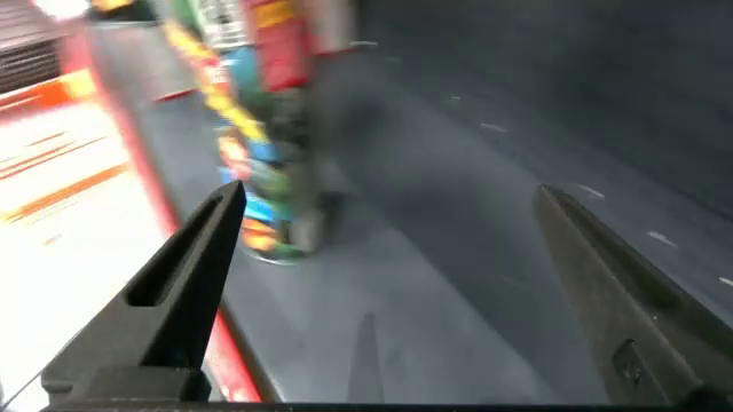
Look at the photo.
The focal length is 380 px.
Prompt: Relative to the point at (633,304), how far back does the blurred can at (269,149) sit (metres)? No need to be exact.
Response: About 0.14 metres

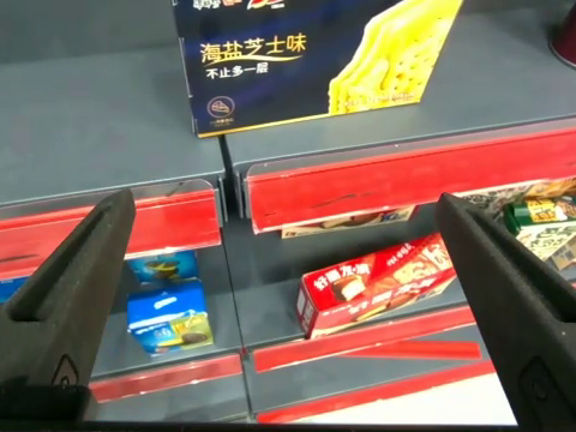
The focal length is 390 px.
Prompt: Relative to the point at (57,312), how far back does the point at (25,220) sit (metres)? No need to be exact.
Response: About 0.13 metres

